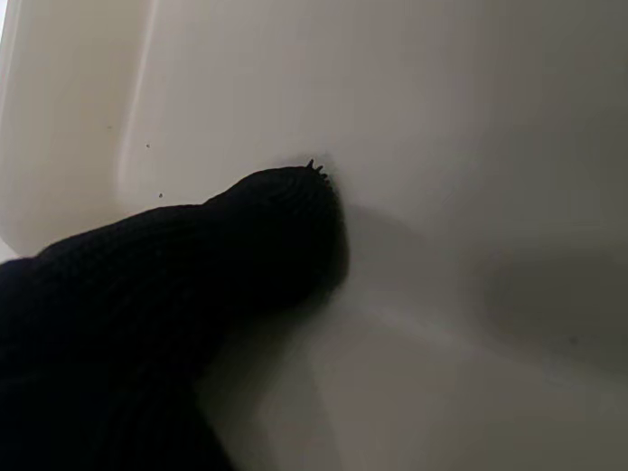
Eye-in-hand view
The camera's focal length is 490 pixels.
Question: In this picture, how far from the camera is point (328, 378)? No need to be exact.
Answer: ~86 millimetres

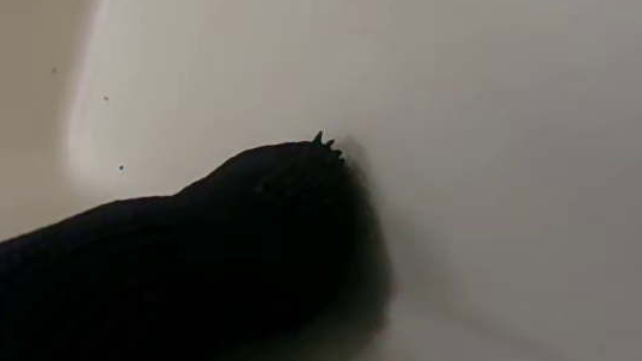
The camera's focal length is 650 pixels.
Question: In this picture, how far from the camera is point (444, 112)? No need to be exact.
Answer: ~114 millimetres

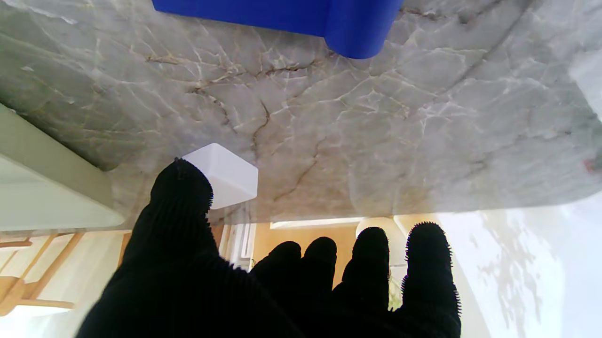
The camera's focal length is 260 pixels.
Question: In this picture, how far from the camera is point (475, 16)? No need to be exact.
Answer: ~125 millimetres

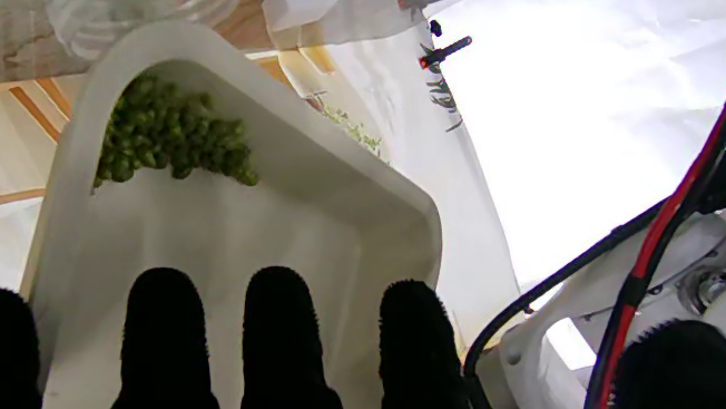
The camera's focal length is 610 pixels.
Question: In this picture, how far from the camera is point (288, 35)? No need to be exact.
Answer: ~802 millimetres

